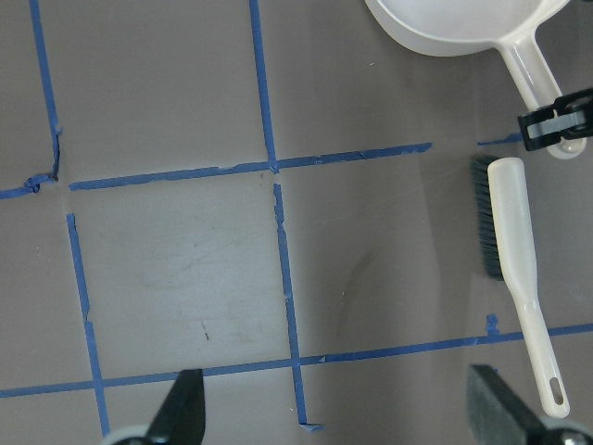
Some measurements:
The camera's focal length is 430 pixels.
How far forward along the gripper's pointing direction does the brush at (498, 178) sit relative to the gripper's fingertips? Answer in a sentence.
To be level with the brush at (498, 178), the gripper must still advance 29.5 cm.

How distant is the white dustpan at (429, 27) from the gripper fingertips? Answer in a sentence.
From the end effector fingertips to the white dustpan at (429, 27) it is 44.4 cm.

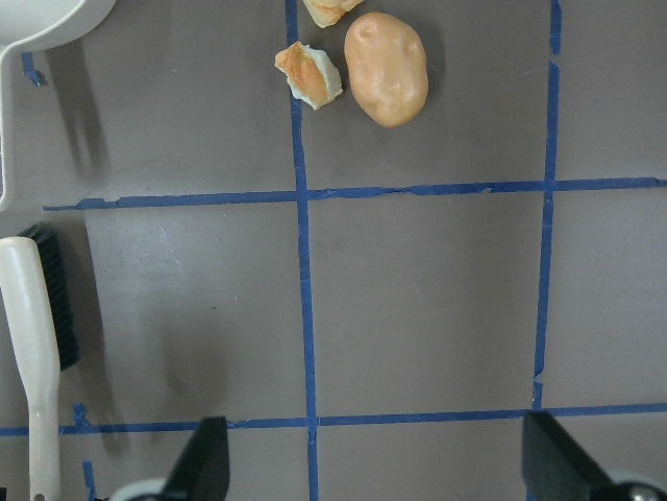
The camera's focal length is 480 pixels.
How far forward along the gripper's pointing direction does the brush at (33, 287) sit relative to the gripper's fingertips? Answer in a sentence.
To be level with the brush at (33, 287), the gripper must still advance 26.6 cm.

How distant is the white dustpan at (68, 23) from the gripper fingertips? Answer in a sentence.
From the end effector fingertips to the white dustpan at (68, 23) it is 40.1 cm.

